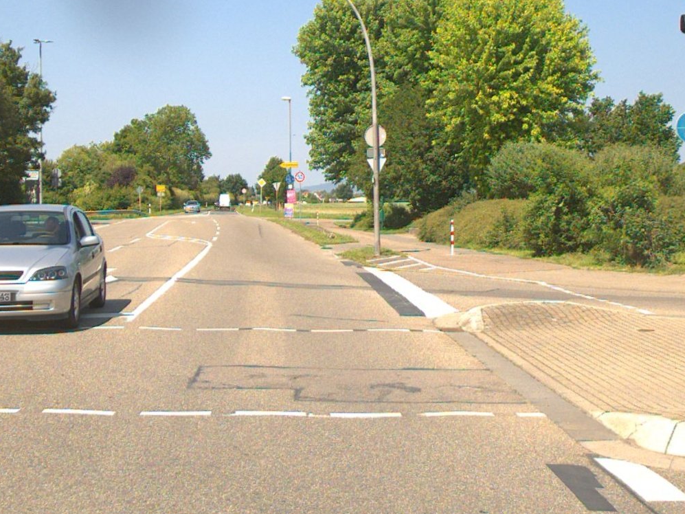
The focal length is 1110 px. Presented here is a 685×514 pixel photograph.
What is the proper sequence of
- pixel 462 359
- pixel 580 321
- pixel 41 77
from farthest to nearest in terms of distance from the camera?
1. pixel 41 77
2. pixel 580 321
3. pixel 462 359

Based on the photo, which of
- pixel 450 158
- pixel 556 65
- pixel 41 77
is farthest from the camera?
pixel 41 77

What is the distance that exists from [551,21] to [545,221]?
2712 centimetres

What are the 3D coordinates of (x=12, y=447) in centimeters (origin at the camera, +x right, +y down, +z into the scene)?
(-200, 110, 677)

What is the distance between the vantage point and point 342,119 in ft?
223

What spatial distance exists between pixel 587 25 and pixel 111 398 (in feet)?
165

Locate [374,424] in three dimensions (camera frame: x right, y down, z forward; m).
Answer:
(0.22, 1.09, 7.67)

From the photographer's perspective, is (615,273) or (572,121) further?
(572,121)

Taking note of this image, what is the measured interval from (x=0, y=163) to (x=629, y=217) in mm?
43627

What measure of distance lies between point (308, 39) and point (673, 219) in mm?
41469

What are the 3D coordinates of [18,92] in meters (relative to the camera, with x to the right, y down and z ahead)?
(-20.06, -9.73, 68.03)

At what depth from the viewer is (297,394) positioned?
8.85 metres

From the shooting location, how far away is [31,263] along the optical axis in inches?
495

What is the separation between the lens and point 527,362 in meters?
10.7

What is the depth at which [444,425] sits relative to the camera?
769cm

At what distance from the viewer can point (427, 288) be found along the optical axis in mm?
19270

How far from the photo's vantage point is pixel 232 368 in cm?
1000

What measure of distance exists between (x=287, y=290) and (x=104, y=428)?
11.4m

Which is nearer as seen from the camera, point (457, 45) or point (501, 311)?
point (501, 311)

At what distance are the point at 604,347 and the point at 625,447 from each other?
4592 mm

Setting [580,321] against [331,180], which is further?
[331,180]

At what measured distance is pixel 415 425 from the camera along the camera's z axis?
759 centimetres

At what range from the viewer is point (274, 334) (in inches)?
498
